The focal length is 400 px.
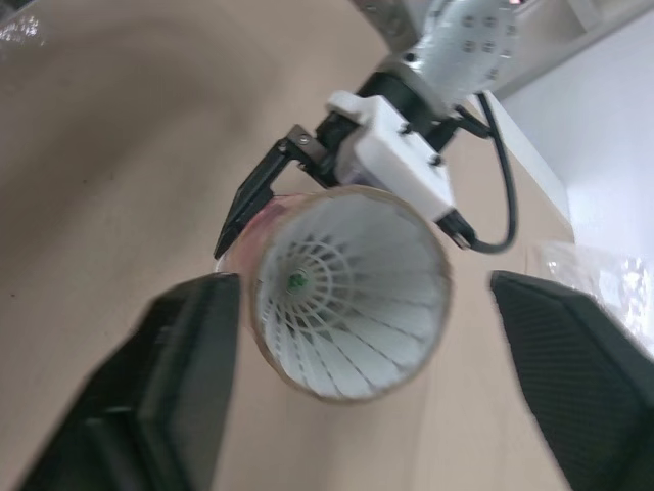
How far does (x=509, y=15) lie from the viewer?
19.1 cm

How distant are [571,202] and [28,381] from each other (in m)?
0.858

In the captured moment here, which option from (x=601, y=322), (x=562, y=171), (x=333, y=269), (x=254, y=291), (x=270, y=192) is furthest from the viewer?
(x=562, y=171)

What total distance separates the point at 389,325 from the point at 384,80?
0.127 metres

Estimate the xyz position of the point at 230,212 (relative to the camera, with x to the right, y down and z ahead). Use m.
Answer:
(-0.050, -0.017, 0.201)

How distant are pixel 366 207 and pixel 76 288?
5.75 inches

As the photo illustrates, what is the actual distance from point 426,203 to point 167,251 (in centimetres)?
14.5

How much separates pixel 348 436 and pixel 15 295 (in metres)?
0.205

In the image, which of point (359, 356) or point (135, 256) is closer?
point (359, 356)

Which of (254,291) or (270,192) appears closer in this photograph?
(254,291)

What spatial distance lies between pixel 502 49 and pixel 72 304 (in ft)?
0.790

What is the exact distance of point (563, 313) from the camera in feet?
0.236

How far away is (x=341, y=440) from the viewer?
0.260 m

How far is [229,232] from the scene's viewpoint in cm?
20.0

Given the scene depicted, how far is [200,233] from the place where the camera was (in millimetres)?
239

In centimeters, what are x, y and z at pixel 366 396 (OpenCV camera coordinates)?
(1.2, 4.9, 13.1)

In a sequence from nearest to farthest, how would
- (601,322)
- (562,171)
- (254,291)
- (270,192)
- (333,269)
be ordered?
(601,322), (254,291), (333,269), (270,192), (562,171)

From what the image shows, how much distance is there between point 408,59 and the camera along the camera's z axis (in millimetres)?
200

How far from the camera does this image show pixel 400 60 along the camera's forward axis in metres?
0.201

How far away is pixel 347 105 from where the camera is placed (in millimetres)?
199

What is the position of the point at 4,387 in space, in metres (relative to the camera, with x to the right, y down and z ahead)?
(-0.132, 0.057, 0.160)

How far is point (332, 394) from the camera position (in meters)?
0.128

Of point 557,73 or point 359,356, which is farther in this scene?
point 557,73
